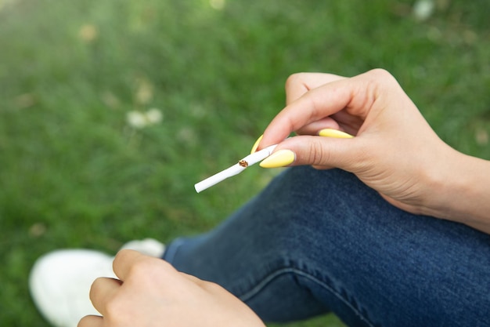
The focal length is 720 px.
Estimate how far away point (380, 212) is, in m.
0.52
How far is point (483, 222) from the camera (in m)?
0.50
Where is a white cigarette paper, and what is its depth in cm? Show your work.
Location: (235, 168)
Endpoints: (196, 190), (276, 146)
Apparent size = √((276 − 196)² + (190 − 146)²) = 91 px
Physical size ≈ 5.9 cm
Depth = focal length × physical size ÷ apparent size = 720 × 5.9 ÷ 91 = 46.7 cm
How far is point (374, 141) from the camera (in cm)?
49.4
